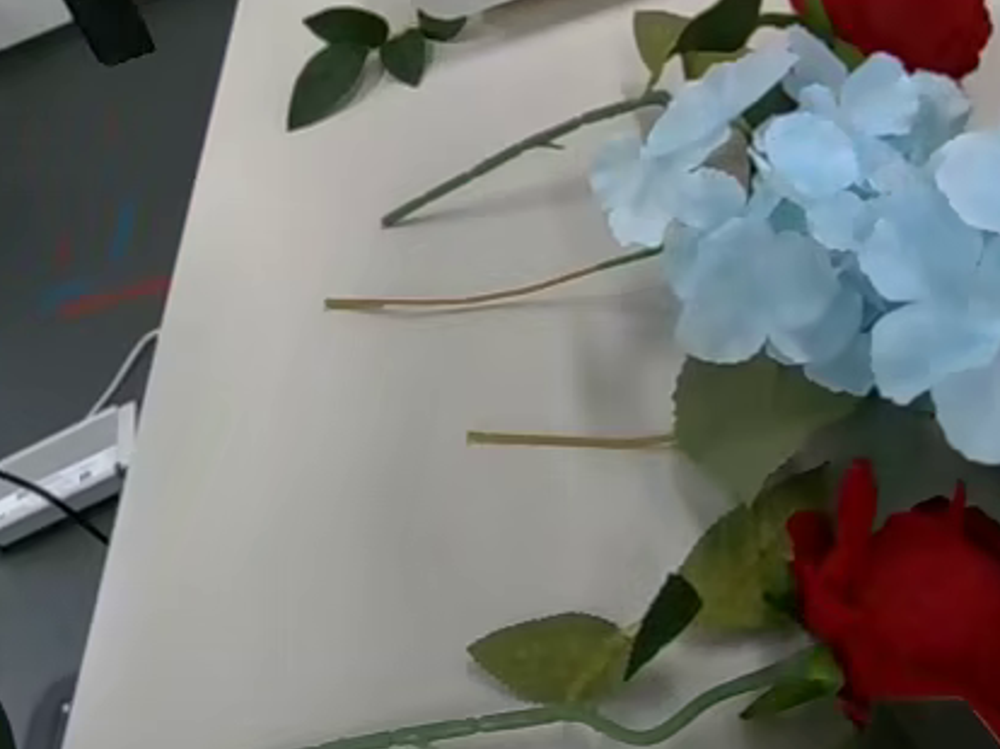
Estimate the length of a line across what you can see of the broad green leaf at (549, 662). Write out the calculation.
Real size ≈ 2.9 cm
Edges: (549, 617), (549, 701)
Apparent size = 701 − 617 = 84 px
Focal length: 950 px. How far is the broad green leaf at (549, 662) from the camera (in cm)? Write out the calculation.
Depth = focal length × real size ÷ apparent size = 950 × 2.9 ÷ 84 = 32.8 cm
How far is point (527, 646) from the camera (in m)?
0.347
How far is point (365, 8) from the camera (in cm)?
70.3
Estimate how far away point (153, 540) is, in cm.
46.2
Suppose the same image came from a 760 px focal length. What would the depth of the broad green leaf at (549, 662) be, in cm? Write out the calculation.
Depth = focal length × real size ÷ apparent size = 760 × 2.9 ÷ 84 = 26.2 cm
